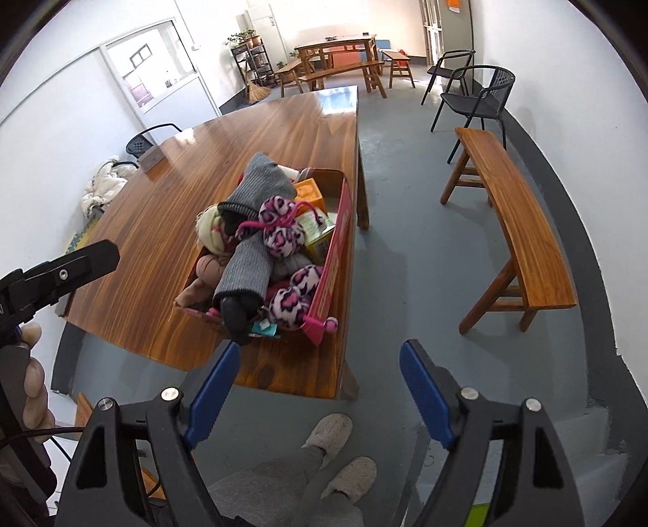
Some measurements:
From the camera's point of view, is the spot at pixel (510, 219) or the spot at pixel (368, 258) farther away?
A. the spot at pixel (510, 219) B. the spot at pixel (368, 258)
B
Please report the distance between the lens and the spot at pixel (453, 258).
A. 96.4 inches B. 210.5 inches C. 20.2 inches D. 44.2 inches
D
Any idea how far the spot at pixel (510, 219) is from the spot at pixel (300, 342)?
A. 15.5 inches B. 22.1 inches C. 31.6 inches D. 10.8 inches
C
